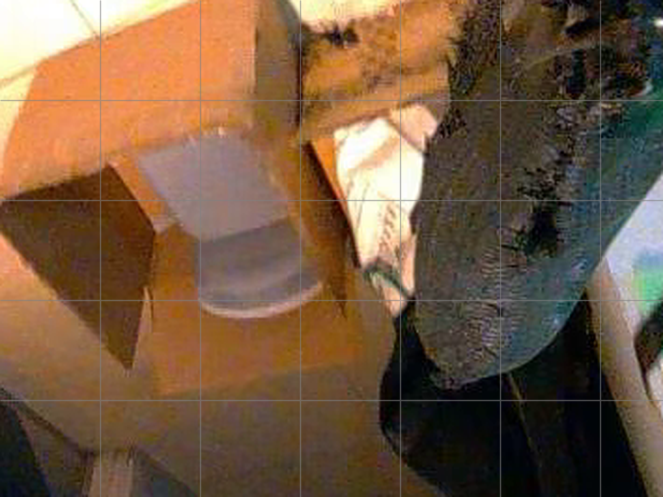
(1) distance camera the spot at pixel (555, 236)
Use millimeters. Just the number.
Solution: 70
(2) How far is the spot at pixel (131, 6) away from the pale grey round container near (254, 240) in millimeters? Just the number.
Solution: 300
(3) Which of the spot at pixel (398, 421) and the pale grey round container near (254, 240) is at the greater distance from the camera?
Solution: pale grey round container near (254, 240)
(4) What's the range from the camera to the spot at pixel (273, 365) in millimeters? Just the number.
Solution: 900
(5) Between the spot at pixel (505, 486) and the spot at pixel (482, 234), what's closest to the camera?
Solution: spot at pixel (482, 234)
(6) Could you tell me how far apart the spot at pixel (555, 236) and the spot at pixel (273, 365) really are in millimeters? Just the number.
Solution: 847
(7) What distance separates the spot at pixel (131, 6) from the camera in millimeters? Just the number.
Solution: 854
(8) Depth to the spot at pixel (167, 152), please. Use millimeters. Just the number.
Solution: 834
